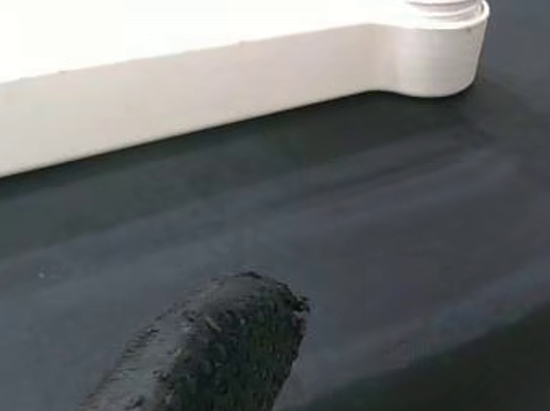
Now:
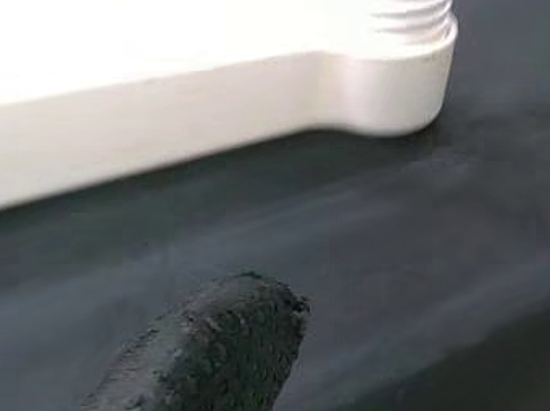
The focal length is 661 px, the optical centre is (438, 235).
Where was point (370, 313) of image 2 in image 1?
[412, 292]
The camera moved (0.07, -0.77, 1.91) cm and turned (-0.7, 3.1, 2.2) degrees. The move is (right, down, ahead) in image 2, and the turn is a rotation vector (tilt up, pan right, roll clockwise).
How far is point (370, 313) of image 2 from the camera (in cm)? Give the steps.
Match in image 1: (412, 292)
Lens distortion: small
Without the rotation = (412, 292) rotated by (0.7, -3.1, -2.2) degrees = (378, 286)
Disparity in y = 286 - 313 = -27 px
Pixels from centre = 286 - 235 = 51 px
Depth = (focal length × move down - pixels from centre × move ahead) / disparity = (661 × (-0.77) - 51 × 1.91) / (-27) = (-508.97 - 97.41) / (-27) = -606.38 / (-27) = 22.5 cm
